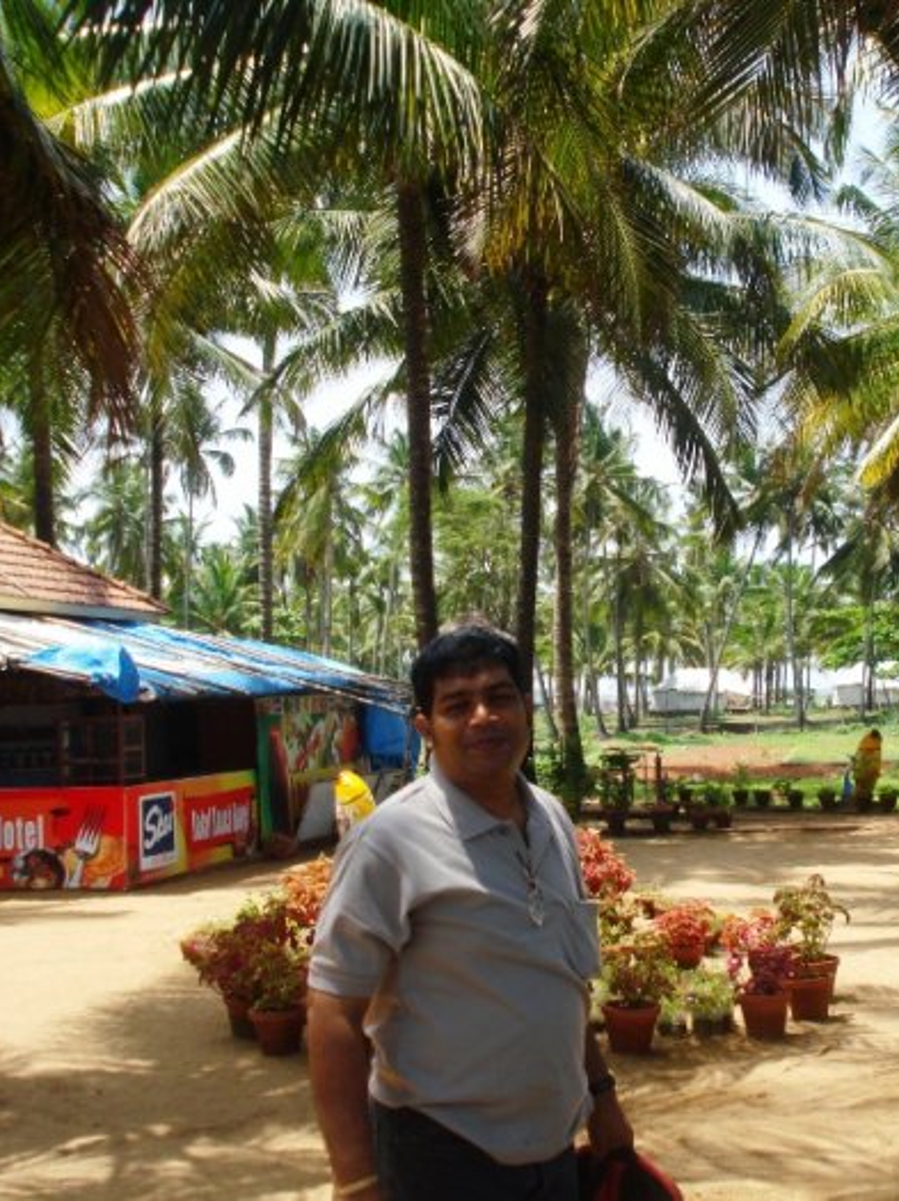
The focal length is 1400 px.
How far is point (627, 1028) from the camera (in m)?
6.354
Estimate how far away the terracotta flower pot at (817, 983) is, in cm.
688.7
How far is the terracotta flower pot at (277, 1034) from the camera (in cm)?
643.8
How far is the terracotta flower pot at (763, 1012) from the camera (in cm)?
660.2
